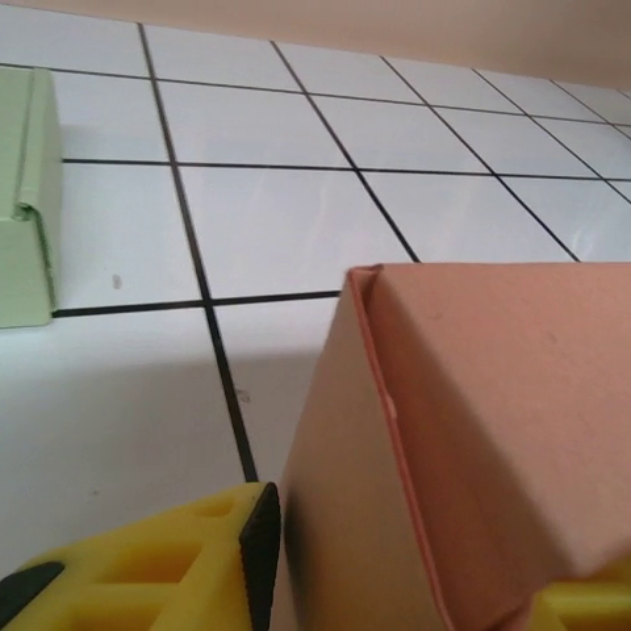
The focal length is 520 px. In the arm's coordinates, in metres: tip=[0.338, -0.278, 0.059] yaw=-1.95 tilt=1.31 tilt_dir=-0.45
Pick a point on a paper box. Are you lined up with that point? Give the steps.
Paper box: at (501, 498)
Going straight down, the gripper lands at: (359, 507)
Error right in the image ≈ 0.005 m
Error up in the image ≈ -0.018 m
Image right, in the arm's axes = (cos(yaw), sin(yaw)) = (cos(-1.95), sin(-1.95)) = (-0.370, -0.929)
Image up, in the arm's axes = (-sin(yaw), cos(yaw)) = (0.929, -0.370)
Move = error right × image right + error up × image up = 0.005 × (-0.370, -0.929) + (-0.018) × (0.929, -0.370) = (-0.019, 0.002) m
Target = tip + move = (0.338, -0.278) + (-0.019, 0.002) = (0.319, -0.276) m
Length of the move = √((-0.019)² + 0.002²) = 0.019 m
Lined up (within 0.02 m)? 0.019 < 0.02, so yes
